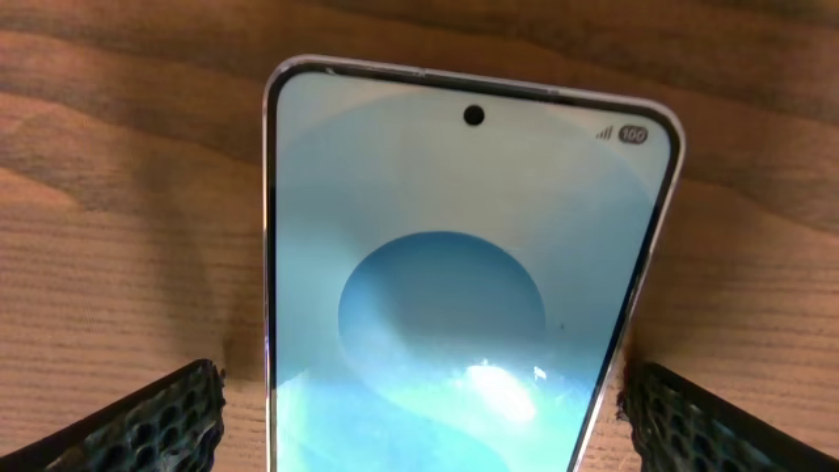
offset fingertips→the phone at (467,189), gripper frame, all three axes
0.4 inches right; 1.8 inches up; 0.1 inches forward

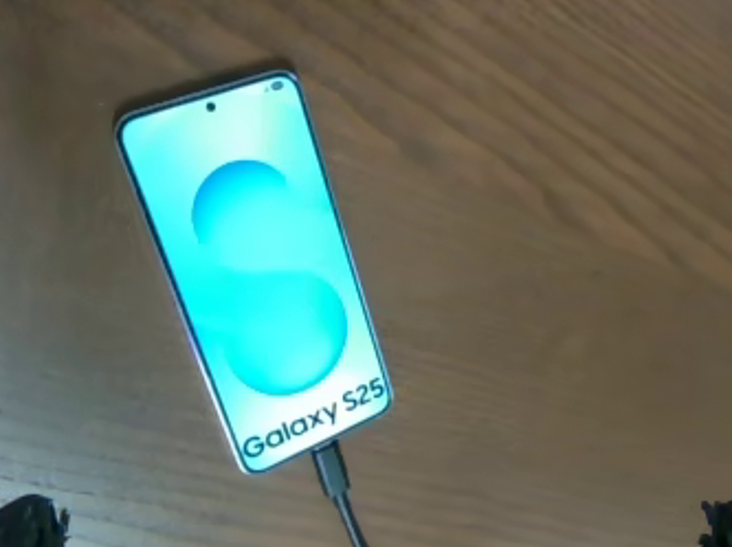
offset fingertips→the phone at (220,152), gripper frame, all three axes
2.2 inches left; 0.1 inches up; 7.1 inches forward

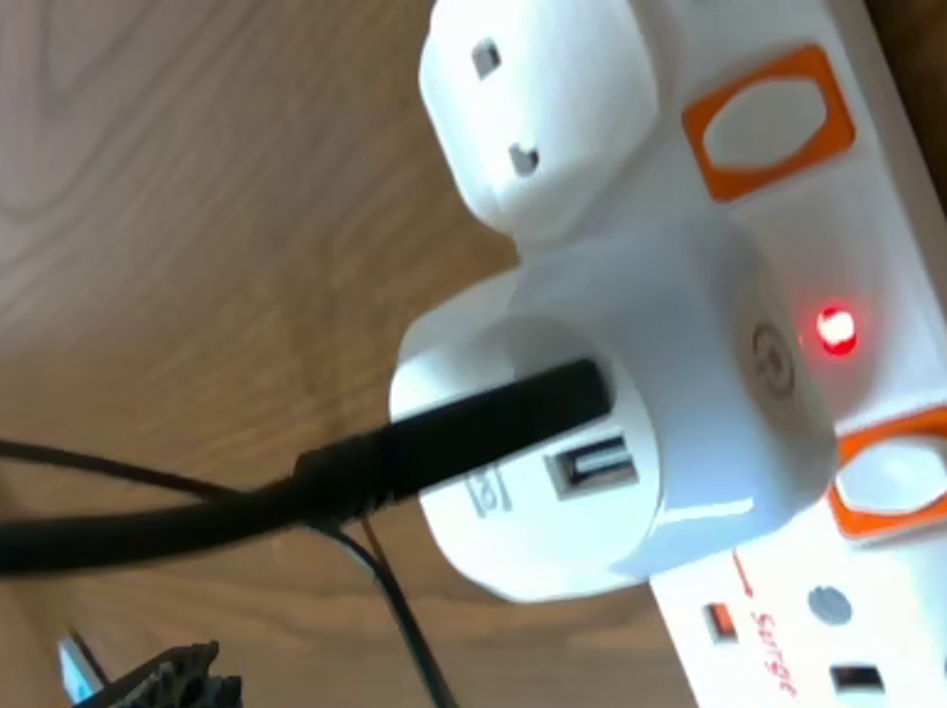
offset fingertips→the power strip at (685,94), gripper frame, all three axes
0.6 inches right; 2.5 inches up; 2.1 inches forward

